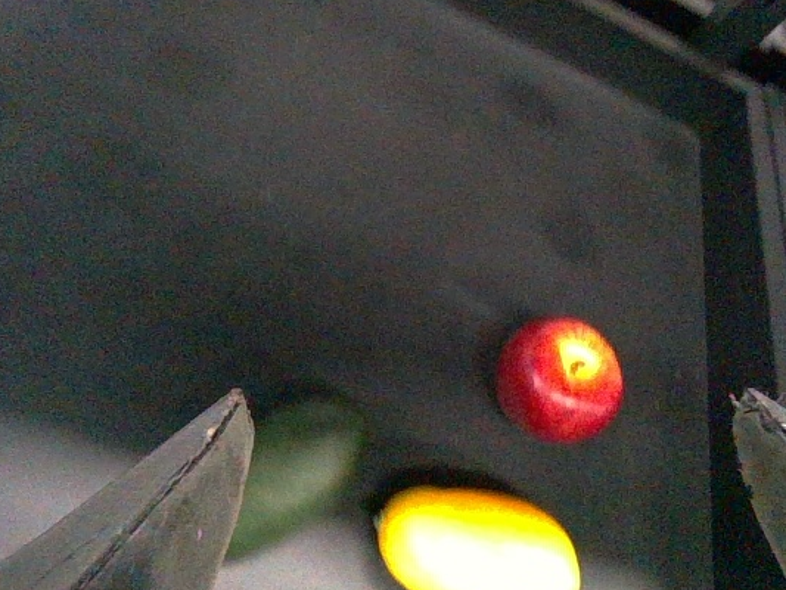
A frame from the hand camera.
Q: is the red apple seen at <559, 378> thinner than 4 cm across
A: no
Q: what is distance of the red apple seen at <559, 378> to the camera
(Unit: cm)
A: 38.2 cm
Q: What's the distance between the mango seen at <477, 552> and the red apple seen at <559, 378>, in cm?
A: 11.9 cm
Q: How far is the mango seen at <477, 552> from me, looking through this camera, in cm?
A: 32.3 cm
